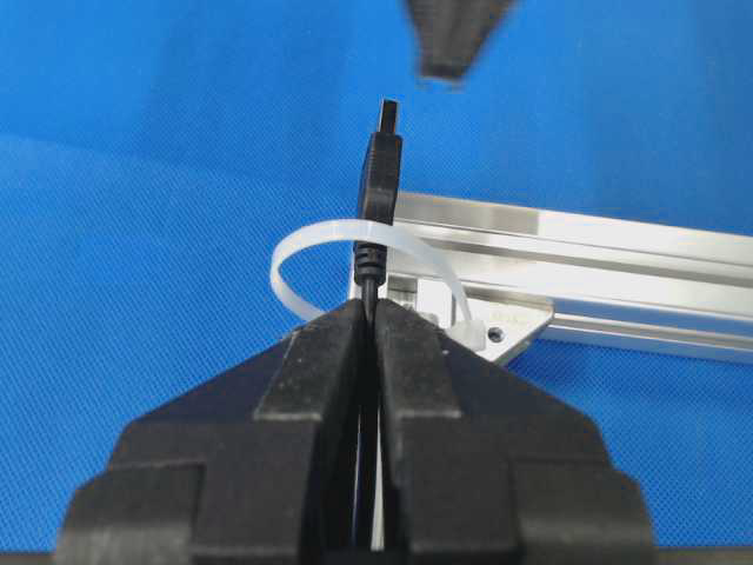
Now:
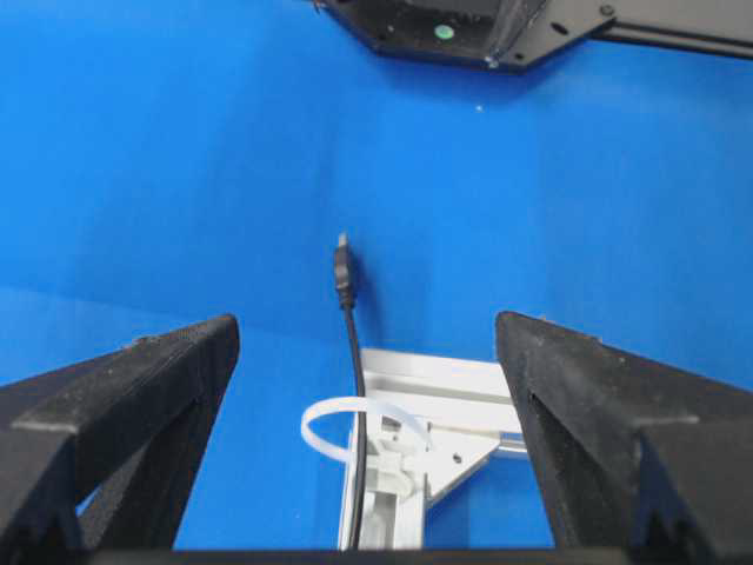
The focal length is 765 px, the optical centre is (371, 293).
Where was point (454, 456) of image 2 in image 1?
[491, 332]
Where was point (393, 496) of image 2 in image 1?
hidden
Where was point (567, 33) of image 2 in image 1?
out of view
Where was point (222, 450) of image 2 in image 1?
[169, 329]
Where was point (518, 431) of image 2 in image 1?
[580, 298]
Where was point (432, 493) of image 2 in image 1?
hidden
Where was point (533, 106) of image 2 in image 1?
out of view
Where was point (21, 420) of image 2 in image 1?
on the gripper
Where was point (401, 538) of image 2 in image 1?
hidden
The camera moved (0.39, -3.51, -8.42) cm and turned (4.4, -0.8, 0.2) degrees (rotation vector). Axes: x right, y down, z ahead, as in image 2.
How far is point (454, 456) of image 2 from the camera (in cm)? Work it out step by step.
Match in image 1: (491, 332)
Lens distortion: small
With the camera's turn undone = (491, 332) rotated by (-4.4, 0.8, -0.2) degrees = (503, 391)
Shift in y = 391 - 456 = -65 px
Pixels from centre = 391 - 293 = 98 px
Depth = (focal length × move down - pixels from centre × move ahead) / shift = (765 × (-3.51) - 98 × (-8.42)) / (-65) = (-2685.15 - (-825.16)) / (-65) = -1859.99 / (-65) = 28.6 cm
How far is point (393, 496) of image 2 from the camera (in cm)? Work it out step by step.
Match in image 1: hidden, so can't triangulate
Depth by eye ≈ 27.8 cm
